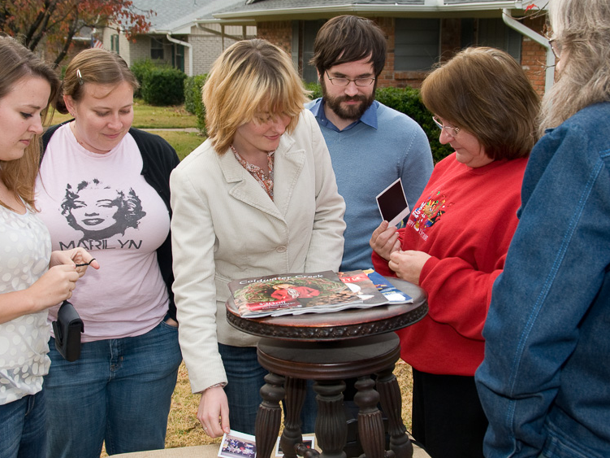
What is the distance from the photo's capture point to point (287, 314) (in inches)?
65.5

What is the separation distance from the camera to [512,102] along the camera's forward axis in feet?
6.78

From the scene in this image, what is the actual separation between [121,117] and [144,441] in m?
1.18

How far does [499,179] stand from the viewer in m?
2.10

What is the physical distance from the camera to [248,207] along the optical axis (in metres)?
2.20

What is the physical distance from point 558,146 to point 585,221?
6.3 inches

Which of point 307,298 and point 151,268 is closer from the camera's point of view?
point 307,298

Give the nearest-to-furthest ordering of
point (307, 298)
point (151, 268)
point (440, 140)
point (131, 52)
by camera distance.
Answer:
point (307, 298) < point (440, 140) < point (151, 268) < point (131, 52)

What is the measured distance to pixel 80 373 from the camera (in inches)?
96.1

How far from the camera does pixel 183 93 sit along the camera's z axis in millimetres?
25594

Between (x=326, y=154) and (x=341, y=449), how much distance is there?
102 cm

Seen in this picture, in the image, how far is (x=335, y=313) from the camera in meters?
1.67

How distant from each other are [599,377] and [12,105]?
66.4 inches

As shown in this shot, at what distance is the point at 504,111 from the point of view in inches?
81.2

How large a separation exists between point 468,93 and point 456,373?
0.85 meters

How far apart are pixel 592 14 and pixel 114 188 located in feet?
5.54

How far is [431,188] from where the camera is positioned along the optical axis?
242 cm

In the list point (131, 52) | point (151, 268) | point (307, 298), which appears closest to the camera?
point (307, 298)

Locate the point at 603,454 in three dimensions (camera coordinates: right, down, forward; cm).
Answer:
(58, 44, 138)

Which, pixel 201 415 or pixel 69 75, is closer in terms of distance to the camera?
pixel 201 415

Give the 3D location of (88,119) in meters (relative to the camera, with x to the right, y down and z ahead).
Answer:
(-0.75, -0.38, 2.39)

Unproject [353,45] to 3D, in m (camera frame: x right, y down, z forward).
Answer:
(0.21, -0.78, 2.95)

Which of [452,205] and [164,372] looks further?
[164,372]
